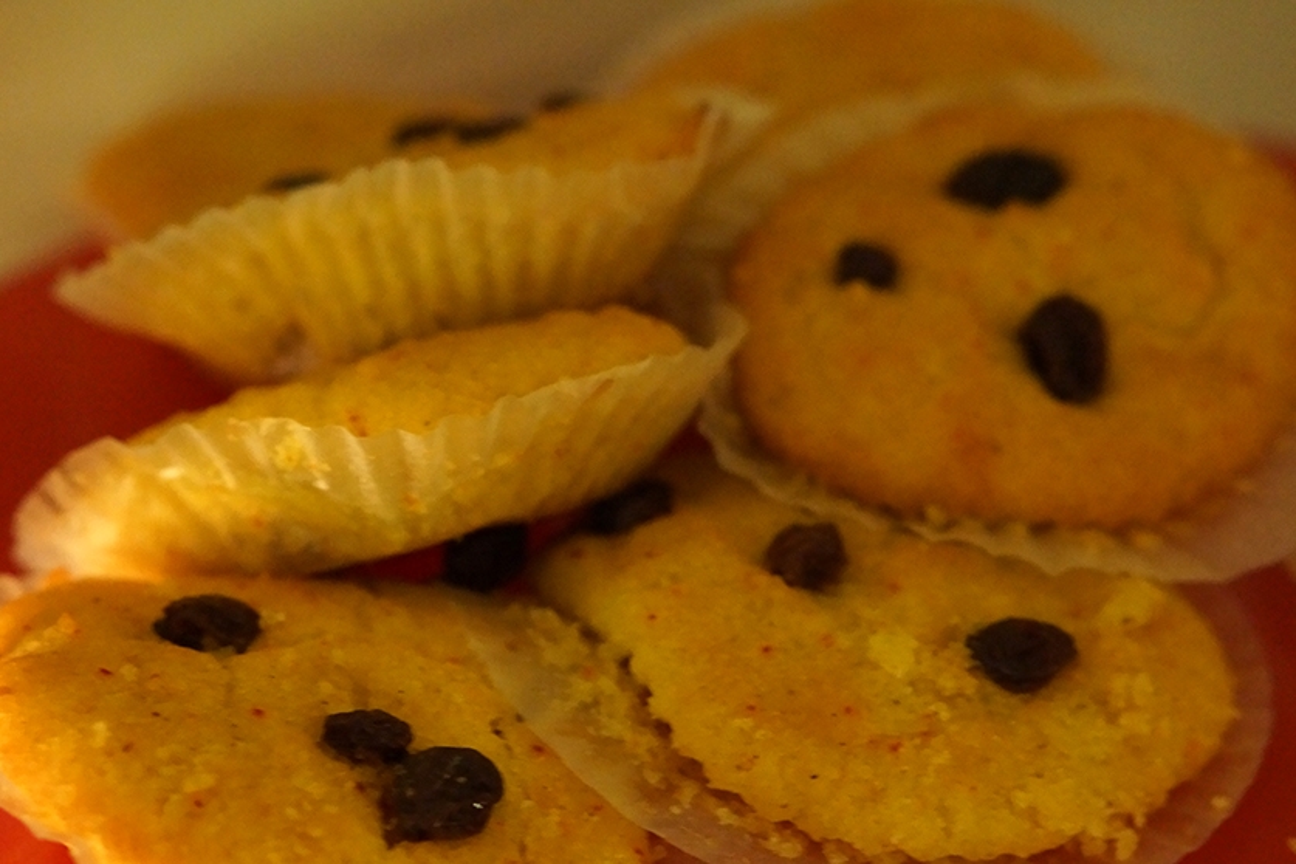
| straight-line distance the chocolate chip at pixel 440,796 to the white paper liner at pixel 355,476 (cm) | 3 |
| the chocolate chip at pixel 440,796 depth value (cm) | 16 |
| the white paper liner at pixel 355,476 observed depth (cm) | 17 |
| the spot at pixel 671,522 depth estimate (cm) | 19 |
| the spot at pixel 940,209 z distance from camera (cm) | 21 |
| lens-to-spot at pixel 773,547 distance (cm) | 19 |
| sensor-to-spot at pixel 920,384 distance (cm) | 20 |
